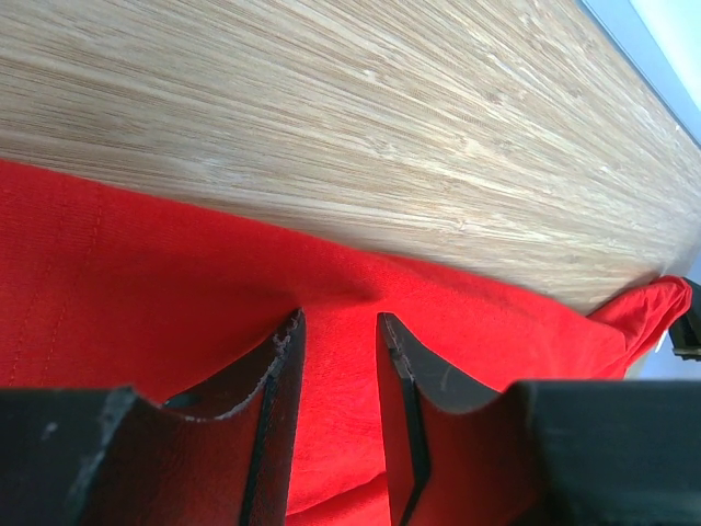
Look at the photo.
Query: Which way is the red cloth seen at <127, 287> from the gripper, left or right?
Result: I'm going with left.
